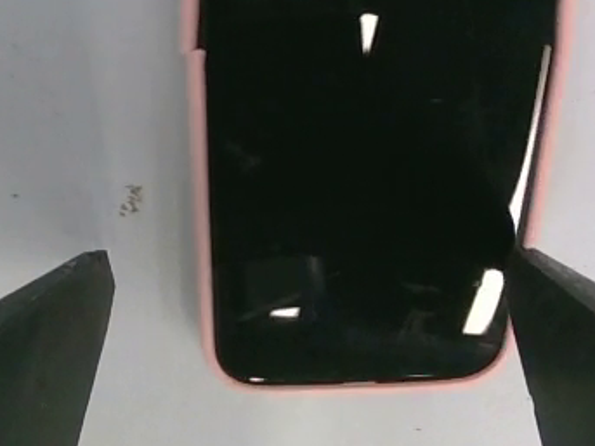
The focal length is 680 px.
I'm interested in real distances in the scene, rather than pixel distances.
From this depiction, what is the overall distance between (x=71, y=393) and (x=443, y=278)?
8.2 cm

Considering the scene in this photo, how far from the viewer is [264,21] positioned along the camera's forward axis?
0.128 meters

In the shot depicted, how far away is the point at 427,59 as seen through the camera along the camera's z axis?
0.133m

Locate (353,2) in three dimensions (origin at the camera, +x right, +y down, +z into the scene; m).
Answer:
(0.011, -0.042, 0.127)

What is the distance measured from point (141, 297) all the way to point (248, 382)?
33 millimetres

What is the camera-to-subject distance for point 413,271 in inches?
6.06

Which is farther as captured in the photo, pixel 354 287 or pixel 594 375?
pixel 354 287

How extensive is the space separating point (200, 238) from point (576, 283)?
0.078m

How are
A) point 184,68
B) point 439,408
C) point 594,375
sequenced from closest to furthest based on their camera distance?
point 594,375, point 184,68, point 439,408

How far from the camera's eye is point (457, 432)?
0.187 metres

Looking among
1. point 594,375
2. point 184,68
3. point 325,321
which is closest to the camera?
point 594,375

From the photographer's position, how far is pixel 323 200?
145 mm

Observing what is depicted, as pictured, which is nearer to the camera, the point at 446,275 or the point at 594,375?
the point at 594,375

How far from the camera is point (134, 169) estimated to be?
14.6 cm

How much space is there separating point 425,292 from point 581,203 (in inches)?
1.69

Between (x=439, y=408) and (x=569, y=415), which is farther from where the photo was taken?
(x=439, y=408)

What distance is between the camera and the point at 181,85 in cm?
13.9

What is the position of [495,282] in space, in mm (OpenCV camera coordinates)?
(46, 14, 158)

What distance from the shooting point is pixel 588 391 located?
111 mm

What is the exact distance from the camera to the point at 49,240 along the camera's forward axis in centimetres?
15.2

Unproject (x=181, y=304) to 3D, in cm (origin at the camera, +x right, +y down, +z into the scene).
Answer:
(-2.7, 1.9, 16.2)

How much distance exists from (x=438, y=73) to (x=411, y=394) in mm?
88

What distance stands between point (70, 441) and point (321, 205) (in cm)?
6.8
